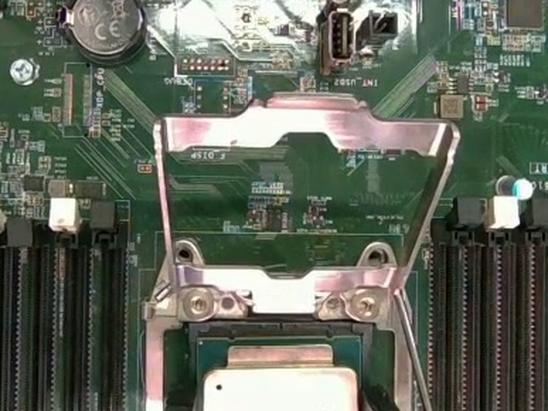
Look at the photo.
Question: How far is the surface at 150,98 from where the picture was taken? A rough figure will do.
Answer: 159 millimeters

Question: how far away is the surface at 448,88 from the surface at 123,26
A rough figure will do.
Answer: 96 millimeters

Question: Find the depth of the surface at 343,61. A rough figure will do.
Answer: 153 millimeters

Question: Report the depth value at the surface at 123,26. A rough figure will do.
Answer: 153 millimeters

Question: Report the depth value at the surface at 526,38. A rough figure will do.
Answer: 167 millimeters

